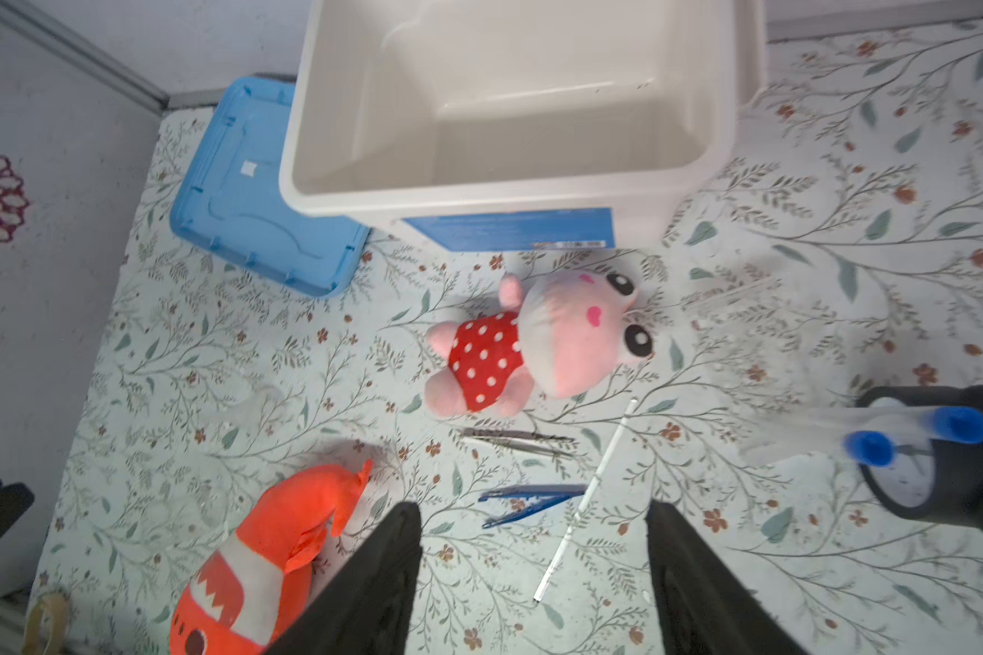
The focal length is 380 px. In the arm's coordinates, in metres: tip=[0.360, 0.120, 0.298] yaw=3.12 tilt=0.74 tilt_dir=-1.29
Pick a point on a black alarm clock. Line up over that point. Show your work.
Black alarm clock: pixel (969, 476)
Spot straight below the gripper: (609, 434)
Offset right in the picture ≈ 0.220 m
Offset up in the picture ≈ -0.014 m
Picture right, in the arm's axes = (cos(yaw), sin(yaw)) = (cos(3.12), sin(3.12)) = (-1.000, 0.022)
Picture up, in the arm's axes = (-sin(yaw), cos(yaw)) = (-0.022, -1.000)
Move = offset right × picture right + offset up × picture up = 0.220 × (-1.000, 0.022) + (-0.014) × (-0.022, -1.000) = (-0.220, 0.019) m
New position = tip + move = (0.360, 0.120) + (-0.220, 0.019) = (0.140, 0.139) m
Length of the move = √((-0.220)² + 0.019²) = 0.221 m
Lined up before moving (within 0.02 m)? 0.221 ≥ 0.02, so no
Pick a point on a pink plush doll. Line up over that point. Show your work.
Pink plush doll: pixel (536, 342)
Spot straight below the gripper: (609, 434)
Offset right in the picture ≈ -0.051 m
Offset up in the picture ≈ 0.074 m
Picture right, in the arm's axes = (cos(yaw), sin(yaw)) = (cos(3.12), sin(3.12)) = (-1.000, 0.022)
Picture up, in the arm's axes = (-sin(yaw), cos(yaw)) = (-0.022, -1.000)
Move = offset right × picture right + offset up × picture up = -0.051 × (-1.000, 0.022) + 0.074 × (-0.022, -1.000) = (0.049, -0.075) m
New position = tip + move = (0.360, 0.120) + (0.049, -0.075) = (0.409, 0.045) m
Length of the move = √(0.049² + (-0.075)²) = 0.090 m
Lined up before moving (within 0.02 m)? 0.090 ≥ 0.02, so no
